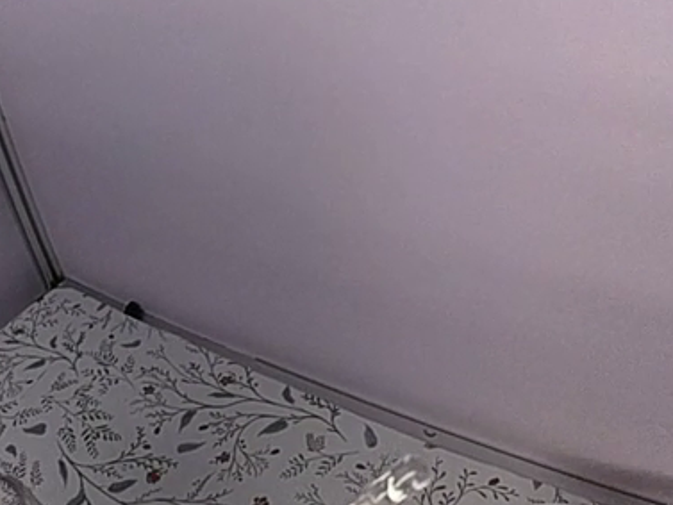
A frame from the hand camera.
### What's the depth to the point at column 365, row 200 in centimetres? No need to be exact. Digits only.
50

### Range to the point at column 131, row 38 in centimetres? No need to be exact. Digits only.
54

### Please tell me the depth of the point at column 422, row 334 as seen from the camera. Give it in centimetres. No need to be exact. Digits only.
55

### Estimate the distance from the camera to the point at column 622, row 25. Give it in centimetres. No need to be exact. Digits only.
32

### The point at column 365, row 200 is how far from the point at column 131, row 38 in centimetres? No need to be exact. Digits only.
28

### How far do you reckon the point at column 490, row 295 is from the point at column 622, row 25 in centimetres? No need to be exact. Digits only.
24

### Taking depth into account, what's the distance between the point at column 422, row 334 and the point at column 150, row 248 in centimetres? No need to be exact. Digits only.
36

### Which is the far one, the point at column 490, row 295 or the point at column 150, row 248?
point at column 150, row 248

